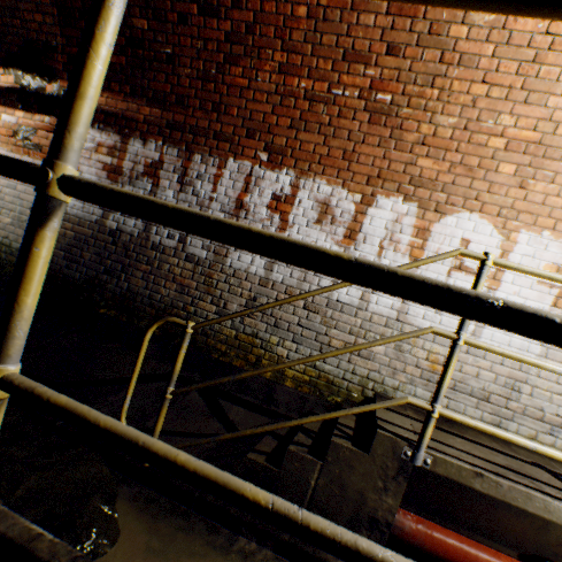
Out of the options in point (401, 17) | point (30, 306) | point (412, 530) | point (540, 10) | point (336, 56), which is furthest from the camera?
point (336, 56)

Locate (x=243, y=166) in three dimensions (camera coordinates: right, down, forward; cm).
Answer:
(-42, -125, 418)

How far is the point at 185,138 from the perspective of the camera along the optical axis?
14.3ft

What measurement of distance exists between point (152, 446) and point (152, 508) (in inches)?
83.0

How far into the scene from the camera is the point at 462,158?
3.53 metres

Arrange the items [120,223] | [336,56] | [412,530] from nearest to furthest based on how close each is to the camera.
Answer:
[412,530] → [336,56] → [120,223]

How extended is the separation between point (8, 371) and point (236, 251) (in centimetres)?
337

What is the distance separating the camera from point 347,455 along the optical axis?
7.50ft

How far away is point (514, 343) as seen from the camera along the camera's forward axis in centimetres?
337

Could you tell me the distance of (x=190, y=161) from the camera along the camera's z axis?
4.36m

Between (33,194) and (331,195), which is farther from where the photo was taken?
(33,194)

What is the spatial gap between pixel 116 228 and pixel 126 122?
4.14ft

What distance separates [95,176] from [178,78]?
1550 mm

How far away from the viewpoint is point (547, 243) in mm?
3366

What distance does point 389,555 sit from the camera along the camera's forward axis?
579 mm

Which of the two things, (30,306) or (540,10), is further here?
(30,306)

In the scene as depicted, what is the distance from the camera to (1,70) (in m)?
5.05

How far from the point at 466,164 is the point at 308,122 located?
1590mm

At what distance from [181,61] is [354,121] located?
2.04 m

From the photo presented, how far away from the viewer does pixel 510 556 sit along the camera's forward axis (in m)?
2.11

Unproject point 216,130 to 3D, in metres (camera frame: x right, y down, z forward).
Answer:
(-0.72, -1.66, 4.25)

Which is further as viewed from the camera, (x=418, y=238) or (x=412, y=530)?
(x=418, y=238)

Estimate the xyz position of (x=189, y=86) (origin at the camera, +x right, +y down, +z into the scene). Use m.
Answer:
(-1.02, -2.14, 4.28)
